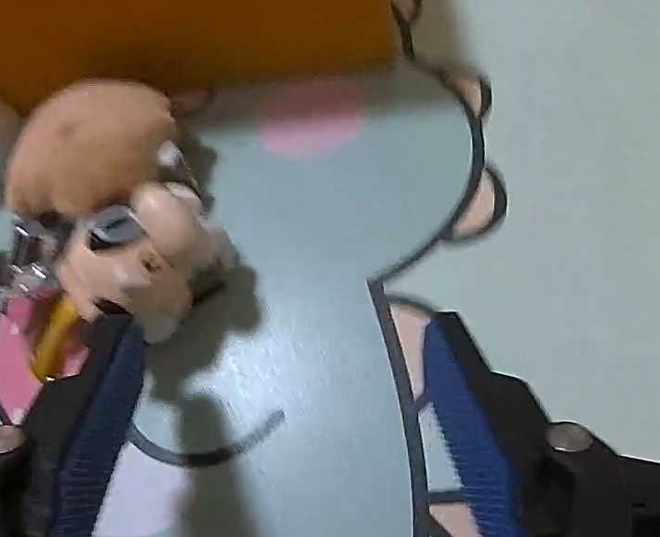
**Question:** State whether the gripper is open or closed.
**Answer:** It's open.

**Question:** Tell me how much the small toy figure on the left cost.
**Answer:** I can't tell the toy figure's price from a photo.

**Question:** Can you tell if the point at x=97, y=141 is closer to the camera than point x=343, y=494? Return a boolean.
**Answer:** False

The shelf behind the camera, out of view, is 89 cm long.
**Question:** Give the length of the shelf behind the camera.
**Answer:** 89 cm

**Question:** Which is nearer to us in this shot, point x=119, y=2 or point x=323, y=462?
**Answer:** Point x=323, y=462 is nearer.

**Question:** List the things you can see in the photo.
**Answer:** I can see a small toy figure, an orange object at the top, a pale surface with a cartoon drawing on it, and two black and blue gripper fingers.

